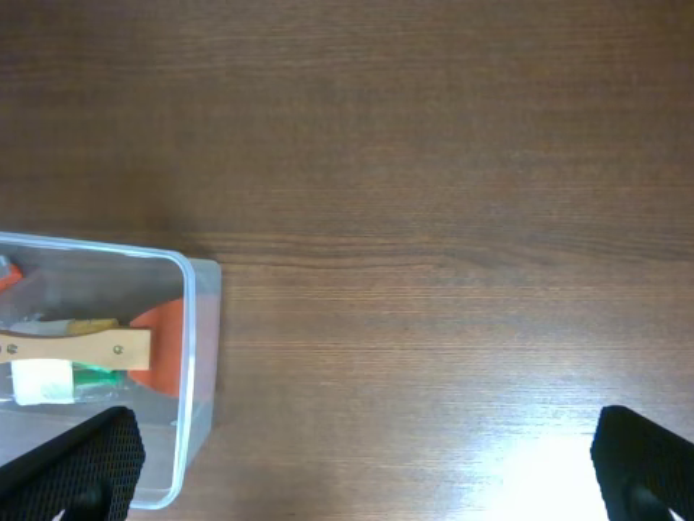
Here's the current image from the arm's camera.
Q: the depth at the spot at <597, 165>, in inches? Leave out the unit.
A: 15.8
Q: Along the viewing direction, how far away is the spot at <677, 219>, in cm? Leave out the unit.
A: 40.0
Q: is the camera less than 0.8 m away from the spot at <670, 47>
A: Yes
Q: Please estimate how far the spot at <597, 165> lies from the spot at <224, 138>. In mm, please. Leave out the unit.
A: 329
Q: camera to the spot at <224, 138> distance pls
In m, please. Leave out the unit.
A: 0.418
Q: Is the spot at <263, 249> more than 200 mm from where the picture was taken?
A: Yes
